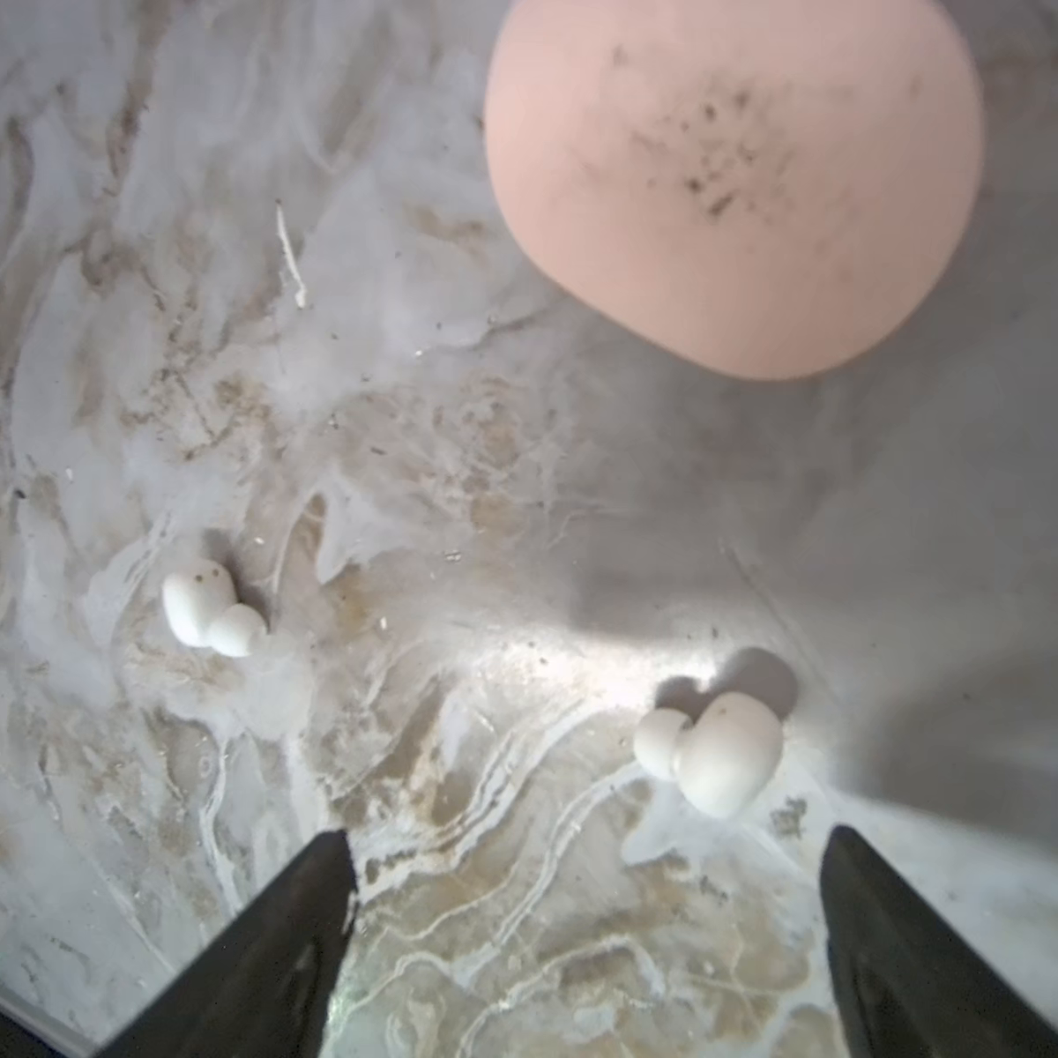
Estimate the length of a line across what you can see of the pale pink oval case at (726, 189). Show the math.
Actual size ≈ 5.6 cm
Endpoints: (495, 189), (977, 189)
Size in pixels = 977 - 495 = 482 px
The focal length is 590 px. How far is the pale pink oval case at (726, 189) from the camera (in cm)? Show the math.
Depth = focal length × actual size / size in pixels = 590 × 5.6 / 482 = 6.9 cm
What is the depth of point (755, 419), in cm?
9.6
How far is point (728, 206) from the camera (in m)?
0.067
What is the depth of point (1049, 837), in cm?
9.5
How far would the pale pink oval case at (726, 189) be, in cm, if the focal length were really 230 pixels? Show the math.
Depth = focal length × actual size / size in pixels = 230 × 5.6 / 482 = 2.7 cm
